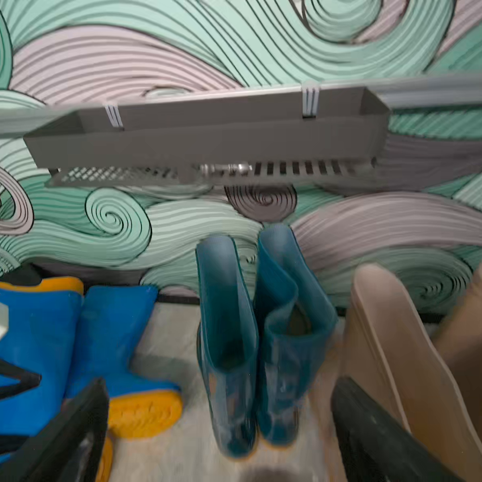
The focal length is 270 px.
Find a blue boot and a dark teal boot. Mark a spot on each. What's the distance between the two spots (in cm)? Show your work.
Blue boot: pixel (146, 402), depth: about 37.9 cm
Dark teal boot: pixel (221, 282), depth: about 27.7 cm
Gap across the image: about 20.2 cm
Depth gap = 37.9 - 27.7 = 10.2 cm
Total distance = sqrt(gap across the image^2 + depth gap^2) = sqrt(20.2^2 + 10.2^2) = 22.6 cm
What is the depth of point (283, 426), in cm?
34.1
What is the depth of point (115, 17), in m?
0.37
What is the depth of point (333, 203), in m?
0.46
